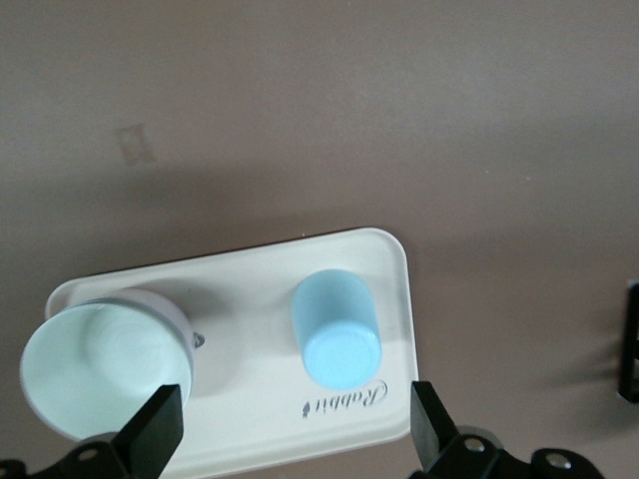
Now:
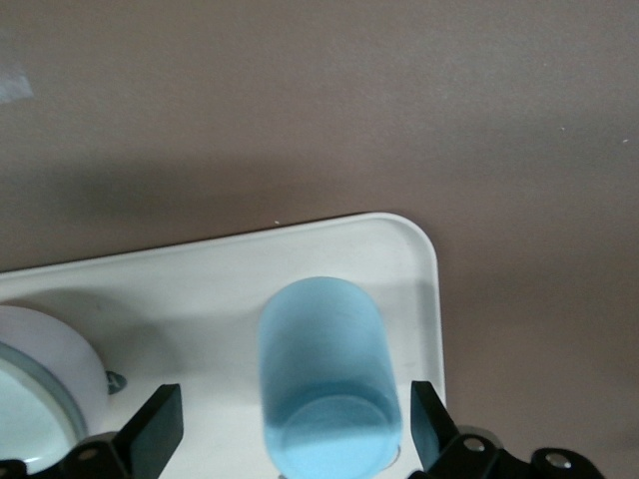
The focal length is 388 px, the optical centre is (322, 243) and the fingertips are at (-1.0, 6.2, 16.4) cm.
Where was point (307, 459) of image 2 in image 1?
[327, 368]
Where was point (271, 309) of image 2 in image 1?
[300, 290]
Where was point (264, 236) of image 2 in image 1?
[294, 243]
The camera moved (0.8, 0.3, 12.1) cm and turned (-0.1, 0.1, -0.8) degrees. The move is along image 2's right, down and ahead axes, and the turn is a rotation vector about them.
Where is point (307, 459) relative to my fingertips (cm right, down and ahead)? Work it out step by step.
Match in image 1: (327, 368)
Lens distortion: small
With the camera's turn undone = (327, 368) rotated by (0.1, -0.1, 0.8) degrees = (325, 367)
Parallax in y = 367 − 459 = -92 px
Pixels from centre = 367 − 243 = 124 px
Depth = (focal length × move down − pixels from centre × move ahead) ÷ parallax = (388 × 0.3 − 124 × 12.1) ÷ (-92) = (116.4 − 1500.4) ÷ (-92) = -1384 ÷ (-92) = 15.0 cm
Right of the camera = (x − centre x) × depth ÷ focal length = (307 − 322) × 15.0 ÷ 388 = -0.6 cm
Down from the camera = (y − centre y) × depth ÷ focal length = (459 − 243) × 15.0 ÷ 388 = 8.4 cm
Offset = (right, down, depth) − fingertips = (-0.6, 8.4, 15.0) − (-1.0, 6.2, 16.4) = (0.4, 2.2, -1.4) cm
Between the fingers? no
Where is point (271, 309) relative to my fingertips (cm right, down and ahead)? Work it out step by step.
Match in image 1: (300, 290)
Lens distortion: small
With the camera's turn undone = (300, 290) rotated by (0.1, -0.1, 0.8) degrees = (299, 289)
Parallax in x = 299 − 271 = 28 px
Pixels from centre = 299 − 322 = -23 px
Depth = (focal length × move right − pixels from centre × move ahead) ÷ parallax = (388 × 0.8 − (-23) × 12.1) ÷ 28 = (310.4 − (-278.3)) ÷ 28 = 588.7 ÷ 28 = 21.0 cm
Right of the camera = (x − centre x) × depth ÷ focal length = (271 − 322) × 21.0 ÷ 388 = -2.8 cm
Down from the camera = (y − centre y) × depth ÷ focal length = (309 − 243) × 21.0 ÷ 388 = 3.6 cm
Offset = (right, down, depth) − fingertips = (-2.8, 3.6, 21.0) − (-1.0, 6.2, 16.4) = (-1.8, -2.6, 4.6) cm
Between the fingers? no
